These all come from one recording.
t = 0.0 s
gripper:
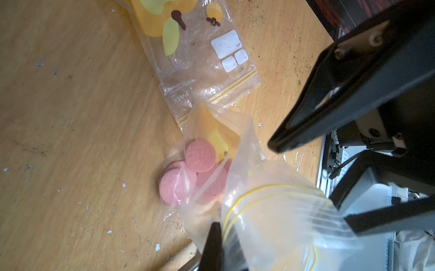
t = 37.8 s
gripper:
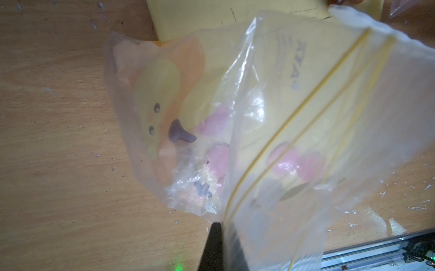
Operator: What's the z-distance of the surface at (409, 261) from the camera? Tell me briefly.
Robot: 38.5 cm.
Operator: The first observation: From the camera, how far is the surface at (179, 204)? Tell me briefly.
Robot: Around 20.3 cm.
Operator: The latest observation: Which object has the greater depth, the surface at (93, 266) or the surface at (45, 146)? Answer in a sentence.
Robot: The surface at (93, 266) is further away.
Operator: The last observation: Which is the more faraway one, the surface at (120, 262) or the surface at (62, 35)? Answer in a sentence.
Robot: The surface at (120, 262) is deeper.
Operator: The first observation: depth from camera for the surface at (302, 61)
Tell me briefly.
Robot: Around 38.4 cm.
